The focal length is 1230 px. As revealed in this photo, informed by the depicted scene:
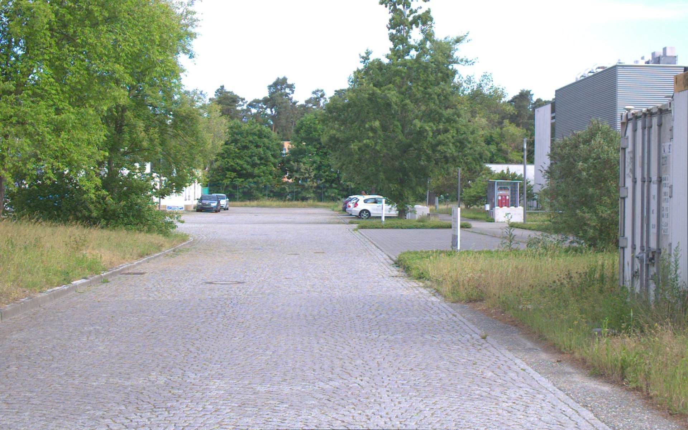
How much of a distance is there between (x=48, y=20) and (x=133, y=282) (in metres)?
7.00

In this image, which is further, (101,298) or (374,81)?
(374,81)

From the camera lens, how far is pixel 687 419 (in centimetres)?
861

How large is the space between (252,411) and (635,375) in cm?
324

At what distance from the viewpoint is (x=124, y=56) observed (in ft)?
97.2

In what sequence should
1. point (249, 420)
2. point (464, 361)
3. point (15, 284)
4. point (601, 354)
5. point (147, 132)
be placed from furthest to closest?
point (147, 132) > point (15, 284) > point (464, 361) > point (601, 354) > point (249, 420)

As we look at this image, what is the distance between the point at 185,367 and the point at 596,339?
13.4 ft

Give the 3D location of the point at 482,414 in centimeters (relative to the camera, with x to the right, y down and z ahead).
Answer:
(103, 148, 896)

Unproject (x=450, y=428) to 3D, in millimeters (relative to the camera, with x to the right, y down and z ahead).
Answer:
(750, 1491, 8475)

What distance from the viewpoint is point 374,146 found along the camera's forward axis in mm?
64250

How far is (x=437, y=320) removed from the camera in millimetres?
15940

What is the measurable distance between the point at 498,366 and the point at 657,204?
4121 mm

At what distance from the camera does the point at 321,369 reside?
11283 millimetres

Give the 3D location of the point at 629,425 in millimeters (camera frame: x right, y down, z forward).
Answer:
(2013, 1490, 8577)

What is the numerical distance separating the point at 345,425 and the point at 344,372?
102 inches

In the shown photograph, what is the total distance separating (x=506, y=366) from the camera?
11.5 meters

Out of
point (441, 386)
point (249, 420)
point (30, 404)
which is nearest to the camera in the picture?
point (249, 420)

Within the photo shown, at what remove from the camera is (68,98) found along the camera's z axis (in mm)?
28531

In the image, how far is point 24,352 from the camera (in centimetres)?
1309

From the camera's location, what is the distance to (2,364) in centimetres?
1194

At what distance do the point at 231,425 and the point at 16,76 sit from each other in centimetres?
2096

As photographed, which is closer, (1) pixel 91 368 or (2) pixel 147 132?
(1) pixel 91 368

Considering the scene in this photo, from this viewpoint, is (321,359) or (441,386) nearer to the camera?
(441,386)
